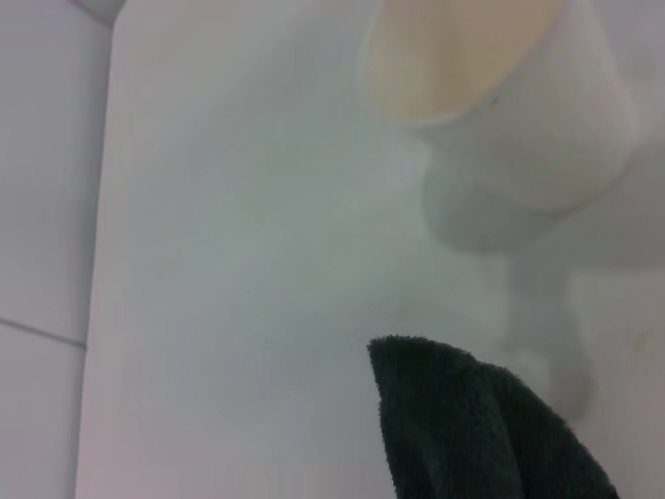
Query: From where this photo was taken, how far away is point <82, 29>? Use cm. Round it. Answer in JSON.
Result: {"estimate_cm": 62}
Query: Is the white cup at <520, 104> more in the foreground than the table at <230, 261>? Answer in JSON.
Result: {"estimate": true}
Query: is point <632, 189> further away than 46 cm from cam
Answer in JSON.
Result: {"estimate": false}
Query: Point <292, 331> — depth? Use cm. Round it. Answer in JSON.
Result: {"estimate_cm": 30}
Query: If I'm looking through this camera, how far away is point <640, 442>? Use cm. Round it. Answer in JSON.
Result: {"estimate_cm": 19}
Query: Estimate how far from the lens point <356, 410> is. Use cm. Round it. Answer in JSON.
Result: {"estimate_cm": 26}
